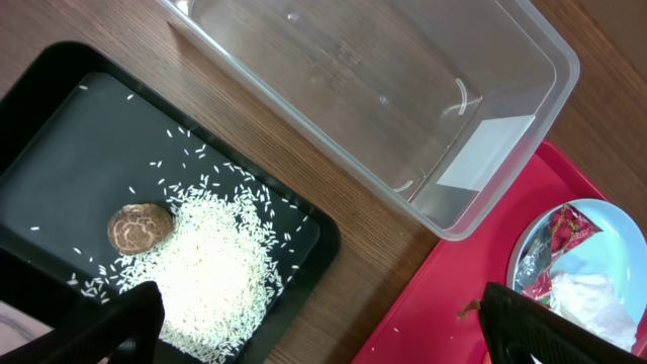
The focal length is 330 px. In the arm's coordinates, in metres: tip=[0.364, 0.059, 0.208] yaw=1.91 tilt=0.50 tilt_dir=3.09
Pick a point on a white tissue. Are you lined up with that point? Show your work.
White tissue: pixel (584, 302)
Going straight down, the gripper lands at: (275, 219)
Gap right in the picture ≈ 0.312 m
Gap up in the picture ≈ -0.087 m
Picture right, in the arm's axes = (cos(yaw), sin(yaw)) = (cos(1.91), sin(1.91)) = (-0.333, 0.943)
Picture up, in the arm's axes = (-sin(yaw), cos(yaw)) = (-0.943, -0.333)
Move = gap right * picture right + gap up * picture up = 0.312 * (-0.333, 0.943) + (-0.087) * (-0.943, -0.333) = (-0.022, 0.323) m
New position = tip + move = (0.364, 0.059) + (-0.022, 0.323) = (0.342, 0.382) m
Distance to move = sqrt((-0.022)^2 + 0.323^2) = 0.324 m
Lined up (within 0.02 m)? 0.324 >= 0.02, so no
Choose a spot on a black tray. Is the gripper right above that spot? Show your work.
Black tray: pixel (84, 137)
Going straight down, the gripper lands at: (275, 219)
Gap right in the picture ≈ -0.162 m
Gap up in the picture ≈ 0.072 m
Picture right, in the arm's axes = (cos(yaw), sin(yaw)) = (cos(1.91), sin(1.91)) = (-0.333, 0.943)
Picture up, in the arm's axes = (-sin(yaw), cos(yaw)) = (-0.943, -0.333)
Move = gap right * picture right + gap up * picture up = -0.162 * (-0.333, 0.943) + 0.072 * (-0.943, -0.333) = (-0.014, -0.177) m
New position = tip + move = (0.364, 0.059) + (-0.014, -0.177) = (0.350, -0.118) m
Distance to move = sqrt((-0.014)^2 + (-0.177)^2) = 0.178 m
Lined up (within 0.02 m)? 0.178 >= 0.02, so no
